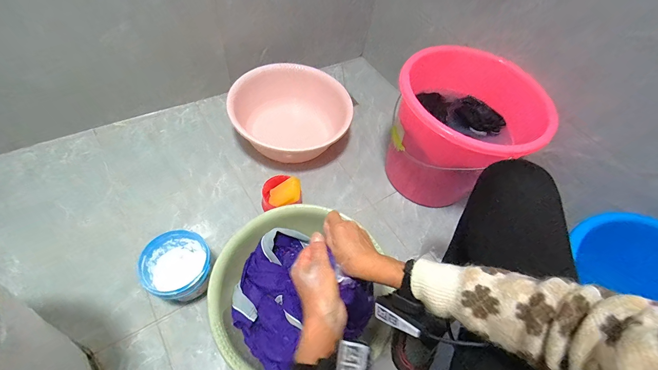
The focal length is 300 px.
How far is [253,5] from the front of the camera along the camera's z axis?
2.832 ft

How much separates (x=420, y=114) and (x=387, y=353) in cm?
52.2

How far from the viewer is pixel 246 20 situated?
2.896 feet

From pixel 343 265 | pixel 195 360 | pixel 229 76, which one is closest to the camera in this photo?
pixel 343 265

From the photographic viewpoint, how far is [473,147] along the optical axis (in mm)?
599

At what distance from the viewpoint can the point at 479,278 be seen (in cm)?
32.7

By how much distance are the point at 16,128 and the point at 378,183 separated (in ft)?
3.190

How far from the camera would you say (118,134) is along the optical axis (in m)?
0.866

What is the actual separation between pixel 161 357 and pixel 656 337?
0.723 m

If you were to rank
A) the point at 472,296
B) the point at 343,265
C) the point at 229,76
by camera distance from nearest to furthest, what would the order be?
1. the point at 472,296
2. the point at 343,265
3. the point at 229,76

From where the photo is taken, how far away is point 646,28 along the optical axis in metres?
0.582

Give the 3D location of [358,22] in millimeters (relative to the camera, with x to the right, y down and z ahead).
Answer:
(106, -585, 1060)

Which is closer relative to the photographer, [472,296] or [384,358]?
[472,296]

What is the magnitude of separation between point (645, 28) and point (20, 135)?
145.4 centimetres

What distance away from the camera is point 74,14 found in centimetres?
68.2

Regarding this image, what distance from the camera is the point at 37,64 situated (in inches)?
27.32

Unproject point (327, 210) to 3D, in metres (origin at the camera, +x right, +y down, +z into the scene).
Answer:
(-0.003, 0.059, 0.676)

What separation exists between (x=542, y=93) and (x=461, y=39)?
0.330 metres

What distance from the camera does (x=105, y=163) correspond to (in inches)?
32.14

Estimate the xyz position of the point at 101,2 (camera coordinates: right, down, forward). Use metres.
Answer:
(-0.537, -0.432, 0.699)

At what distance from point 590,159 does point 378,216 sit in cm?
52.3

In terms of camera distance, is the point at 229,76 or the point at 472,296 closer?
the point at 472,296

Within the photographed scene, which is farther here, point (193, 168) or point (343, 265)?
point (193, 168)
